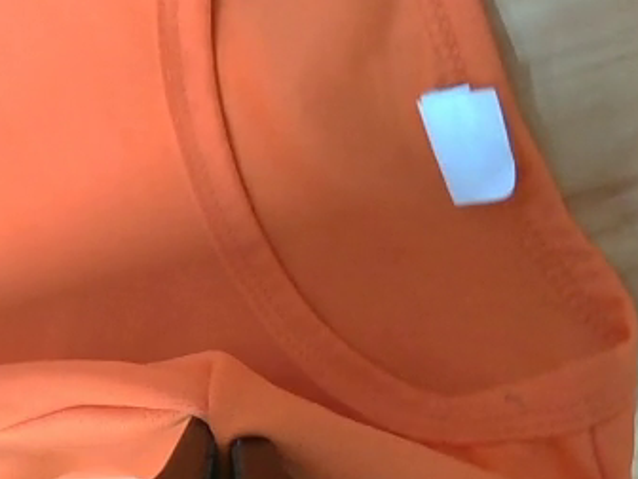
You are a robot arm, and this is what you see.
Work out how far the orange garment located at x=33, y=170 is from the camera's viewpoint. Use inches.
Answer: 9.4 inches
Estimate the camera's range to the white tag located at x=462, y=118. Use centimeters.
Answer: 16.5 centimeters
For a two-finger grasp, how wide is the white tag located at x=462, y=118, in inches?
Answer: 0.6 inches
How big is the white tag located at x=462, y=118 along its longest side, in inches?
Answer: 1.1 inches
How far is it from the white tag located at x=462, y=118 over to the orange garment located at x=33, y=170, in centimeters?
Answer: 13.7 centimeters
